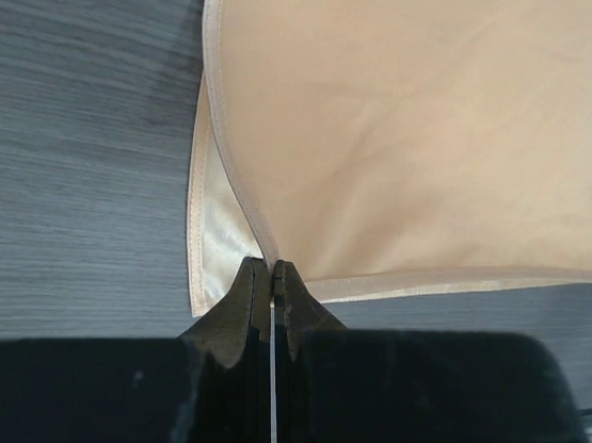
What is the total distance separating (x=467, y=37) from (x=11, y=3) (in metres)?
0.199

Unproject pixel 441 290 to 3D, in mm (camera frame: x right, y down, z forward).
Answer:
(100, 47, 293)

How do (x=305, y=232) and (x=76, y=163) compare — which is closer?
(x=76, y=163)

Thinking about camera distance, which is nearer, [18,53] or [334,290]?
[18,53]

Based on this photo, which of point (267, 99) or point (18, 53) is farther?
point (267, 99)

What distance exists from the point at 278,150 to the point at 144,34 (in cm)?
7.6

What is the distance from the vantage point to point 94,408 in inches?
1.18

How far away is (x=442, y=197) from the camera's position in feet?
0.819

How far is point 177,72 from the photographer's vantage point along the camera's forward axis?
0.175m

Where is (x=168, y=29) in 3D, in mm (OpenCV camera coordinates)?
(-52, -78, 166)

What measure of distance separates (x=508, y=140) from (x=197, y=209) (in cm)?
18.7

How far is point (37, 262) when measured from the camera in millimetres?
188

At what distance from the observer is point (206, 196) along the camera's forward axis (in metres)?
0.204

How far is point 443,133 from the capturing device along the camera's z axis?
23.2 cm

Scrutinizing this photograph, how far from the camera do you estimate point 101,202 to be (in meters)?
0.187

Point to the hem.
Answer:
[246,202]

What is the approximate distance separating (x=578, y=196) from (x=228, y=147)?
0.259 m

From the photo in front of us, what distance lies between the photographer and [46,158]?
0.557 ft
